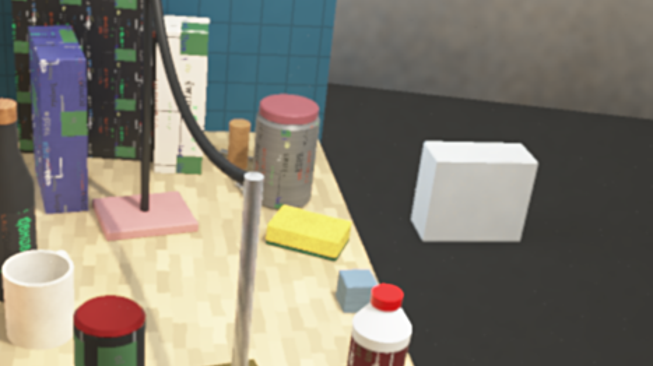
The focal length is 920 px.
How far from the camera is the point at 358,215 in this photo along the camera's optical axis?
2.738m

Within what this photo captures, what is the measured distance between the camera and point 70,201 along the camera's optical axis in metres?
1.225

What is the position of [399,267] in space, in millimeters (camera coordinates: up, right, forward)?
(-229, 196, 2489)

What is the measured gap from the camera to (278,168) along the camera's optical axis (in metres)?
1.270

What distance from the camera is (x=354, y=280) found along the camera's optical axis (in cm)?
108.0

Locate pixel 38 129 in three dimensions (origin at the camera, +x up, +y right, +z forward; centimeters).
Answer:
(7.3, -38.8, 122.2)

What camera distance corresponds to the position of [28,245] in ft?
3.318

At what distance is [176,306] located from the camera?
105.8cm

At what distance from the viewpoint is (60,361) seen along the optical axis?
37.14 inches

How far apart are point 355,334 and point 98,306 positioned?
253 millimetres

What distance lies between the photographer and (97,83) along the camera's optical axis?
4.405 feet

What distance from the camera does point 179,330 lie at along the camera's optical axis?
3.335 ft

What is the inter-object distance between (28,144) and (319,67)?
1.579 feet

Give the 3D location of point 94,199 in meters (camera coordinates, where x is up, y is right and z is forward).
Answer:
(-0.022, -0.318, 1.244)
